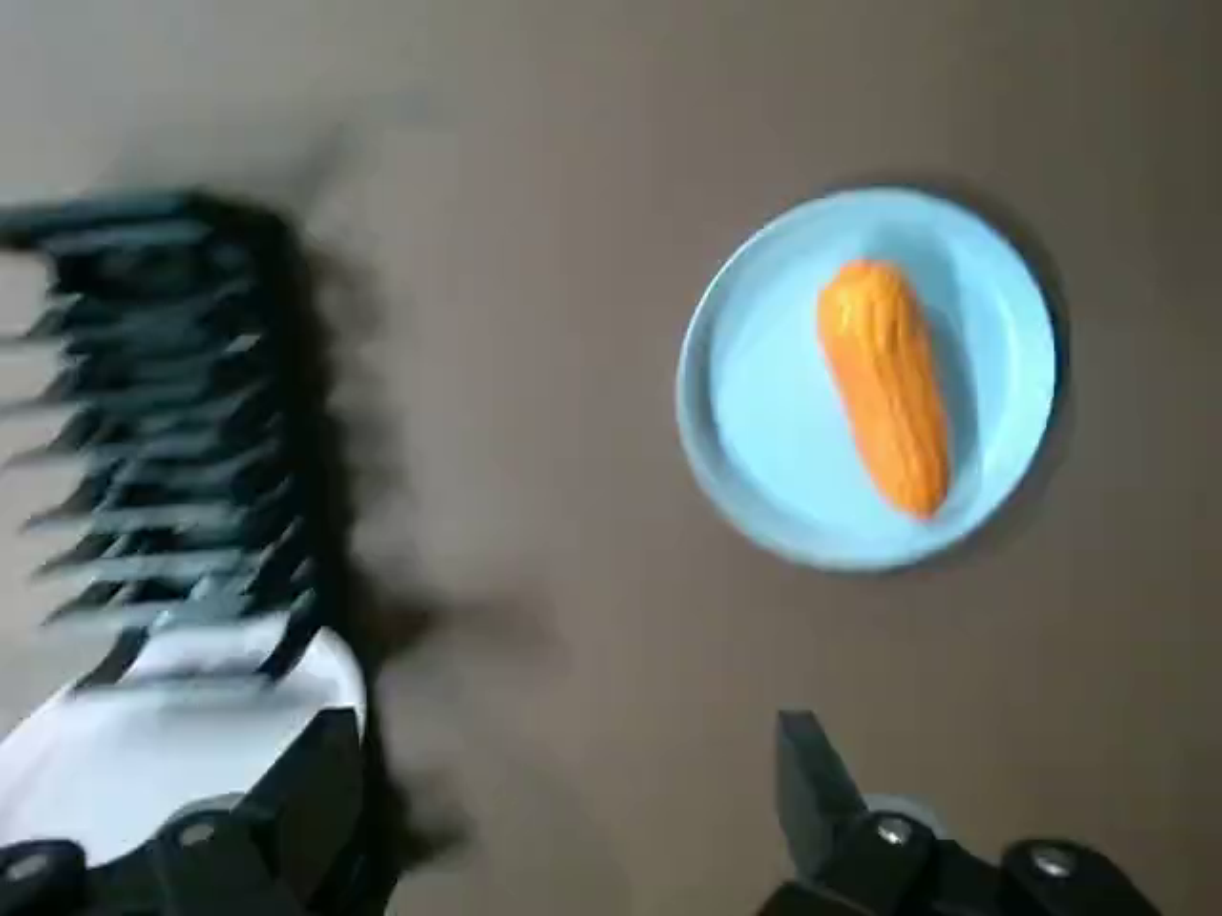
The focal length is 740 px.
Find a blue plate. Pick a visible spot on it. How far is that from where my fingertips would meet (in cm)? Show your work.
Where the fingertips would meet: pixel (573, 720), depth ≈ 15.6 cm
Blue plate: pixel (770, 449), depth ≈ 39.0 cm
Ahead = object depth - fingertip depth = 39.0 - 15.6 = 23.4 cm
Right of the fingertips ≈ 9.1 cm
Down from the fingertips ≈ -6.1 cm
Straight-line distance = √(ahead² + right² + down²) = √(23.4² + 9.1² + (-6.1)²) = 25.8 cm
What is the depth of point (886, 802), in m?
0.432
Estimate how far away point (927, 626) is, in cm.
40.9
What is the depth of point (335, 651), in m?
0.380
